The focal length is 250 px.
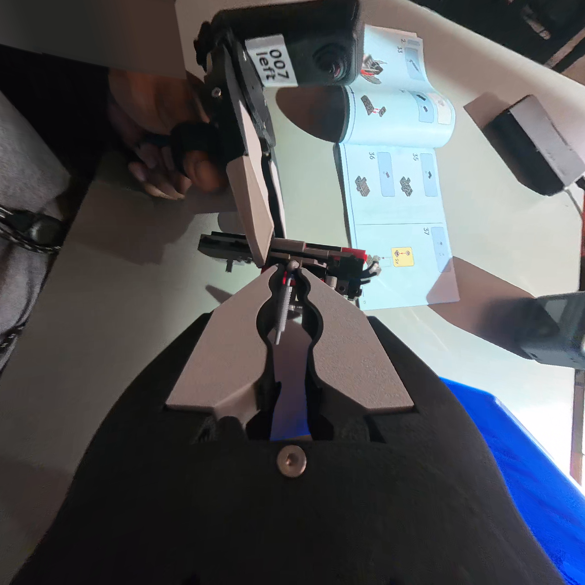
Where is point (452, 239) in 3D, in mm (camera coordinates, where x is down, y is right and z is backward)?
(-65, 195, -299)

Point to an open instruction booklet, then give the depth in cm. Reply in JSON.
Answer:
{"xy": [395, 189], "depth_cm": 29.4}

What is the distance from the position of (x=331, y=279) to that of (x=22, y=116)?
285 mm

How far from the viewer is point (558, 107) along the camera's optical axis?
36.1cm

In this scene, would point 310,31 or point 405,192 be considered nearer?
point 310,31

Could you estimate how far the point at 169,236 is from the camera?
0.244 metres

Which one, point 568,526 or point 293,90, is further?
point 293,90

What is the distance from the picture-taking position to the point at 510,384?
285 mm

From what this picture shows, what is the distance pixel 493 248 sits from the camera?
308 millimetres

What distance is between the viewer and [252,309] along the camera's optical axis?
9.8 cm

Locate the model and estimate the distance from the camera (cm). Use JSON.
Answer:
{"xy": [316, 250], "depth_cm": 15.9}

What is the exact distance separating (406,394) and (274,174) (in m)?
0.197

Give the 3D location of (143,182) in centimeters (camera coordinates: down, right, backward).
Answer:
(-9.0, -12.2, -20.1)

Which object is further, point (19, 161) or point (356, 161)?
point (356, 161)

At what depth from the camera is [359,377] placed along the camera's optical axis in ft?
0.239

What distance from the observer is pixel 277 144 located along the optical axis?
27.7cm

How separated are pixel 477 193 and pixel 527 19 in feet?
3.506

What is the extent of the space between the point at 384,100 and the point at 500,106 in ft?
0.693

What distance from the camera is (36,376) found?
0.209 m
